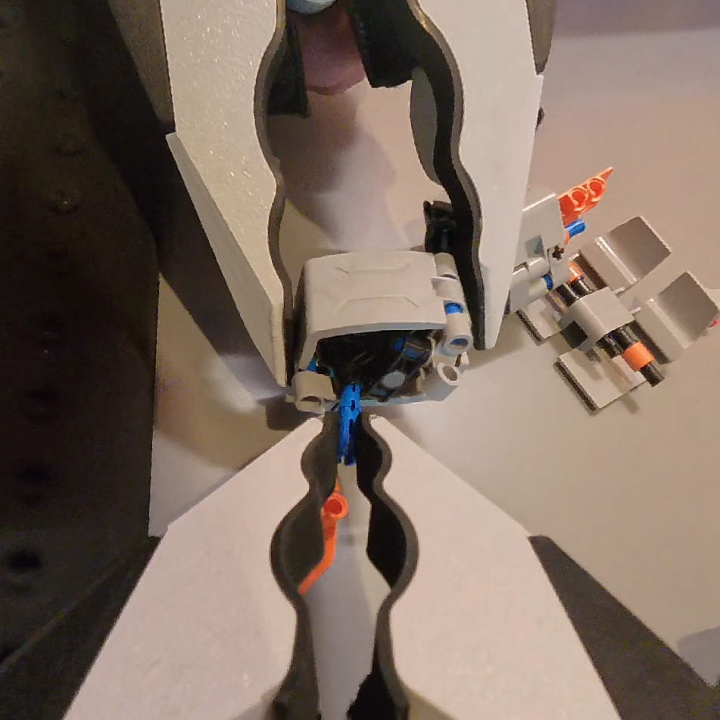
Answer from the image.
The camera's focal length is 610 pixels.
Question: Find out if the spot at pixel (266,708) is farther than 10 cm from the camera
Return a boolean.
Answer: false

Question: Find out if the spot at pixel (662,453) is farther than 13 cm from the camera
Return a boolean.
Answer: true

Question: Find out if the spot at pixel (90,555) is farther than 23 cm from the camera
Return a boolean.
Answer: false

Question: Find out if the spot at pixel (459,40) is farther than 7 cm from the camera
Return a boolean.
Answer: true

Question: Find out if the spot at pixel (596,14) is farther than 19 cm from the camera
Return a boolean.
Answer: true

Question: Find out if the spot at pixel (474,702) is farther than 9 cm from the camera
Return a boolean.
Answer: false

